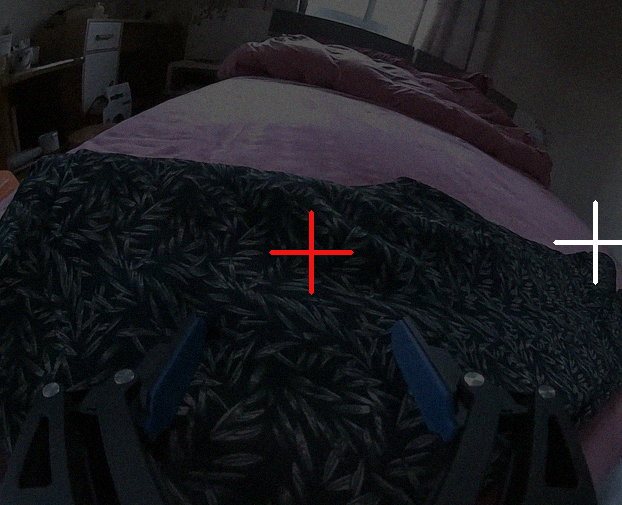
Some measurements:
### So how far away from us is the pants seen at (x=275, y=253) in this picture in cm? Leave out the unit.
15.5

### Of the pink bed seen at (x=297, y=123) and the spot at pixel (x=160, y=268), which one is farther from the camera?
pink bed seen at (x=297, y=123)

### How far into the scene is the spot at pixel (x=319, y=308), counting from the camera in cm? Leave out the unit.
13.5

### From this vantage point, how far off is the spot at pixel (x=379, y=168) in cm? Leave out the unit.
35.7

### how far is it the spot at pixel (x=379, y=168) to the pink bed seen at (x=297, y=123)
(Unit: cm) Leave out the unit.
17.1

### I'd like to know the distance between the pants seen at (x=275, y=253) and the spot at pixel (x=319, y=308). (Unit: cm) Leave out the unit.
4.0

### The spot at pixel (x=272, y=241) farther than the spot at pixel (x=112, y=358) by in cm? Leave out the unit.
6.8

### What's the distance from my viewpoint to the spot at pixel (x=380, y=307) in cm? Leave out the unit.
14.7

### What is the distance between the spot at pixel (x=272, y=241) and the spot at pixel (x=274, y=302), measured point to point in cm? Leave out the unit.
4.0

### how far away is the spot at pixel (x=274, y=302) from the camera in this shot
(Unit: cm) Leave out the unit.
13.1

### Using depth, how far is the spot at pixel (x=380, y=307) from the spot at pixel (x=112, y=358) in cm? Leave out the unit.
13.2

